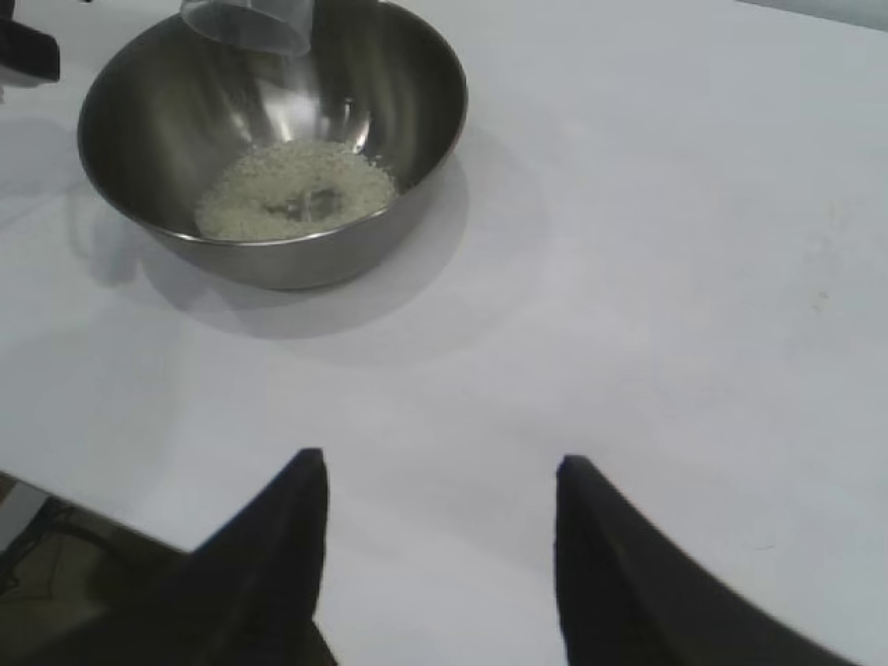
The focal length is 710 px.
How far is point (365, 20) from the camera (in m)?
0.329
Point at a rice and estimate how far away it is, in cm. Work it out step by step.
Location: (294, 188)
Edges: (196, 211), (382, 169)
Span in pixels = sqrt((382 - 196)**2 + (211 - 169)**2) = 191 px
Physical span ~ 8.8 cm
Distance from the camera = focal length * physical span / span in pixels = 710 * 8.8 / 191 = 32.7 cm
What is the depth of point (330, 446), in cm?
27.3
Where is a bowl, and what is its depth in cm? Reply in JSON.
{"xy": [181, 103], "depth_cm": 32.6}
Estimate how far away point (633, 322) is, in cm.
30.4
